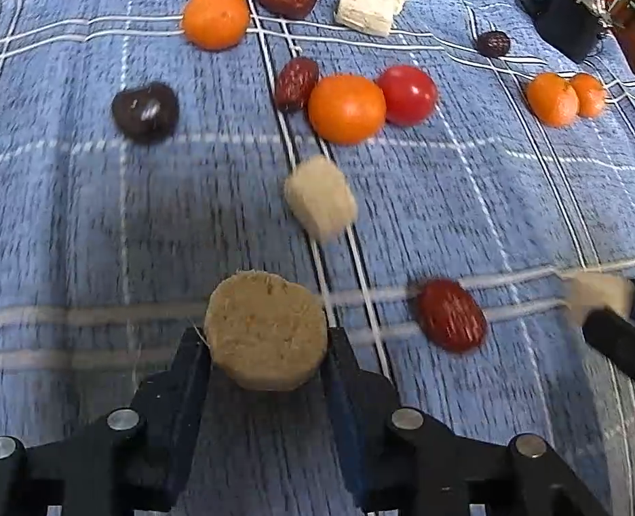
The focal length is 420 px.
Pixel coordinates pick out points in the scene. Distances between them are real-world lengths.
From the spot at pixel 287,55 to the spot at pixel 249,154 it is 2.6 inches.
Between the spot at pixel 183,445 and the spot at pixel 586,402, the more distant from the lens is the spot at pixel 586,402.
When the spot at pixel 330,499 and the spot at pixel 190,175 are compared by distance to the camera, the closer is the spot at pixel 330,499.
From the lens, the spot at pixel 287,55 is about 7.6 inches away.
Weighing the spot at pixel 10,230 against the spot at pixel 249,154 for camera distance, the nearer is the spot at pixel 10,230.
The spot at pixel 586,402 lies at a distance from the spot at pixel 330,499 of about 5.1 inches.
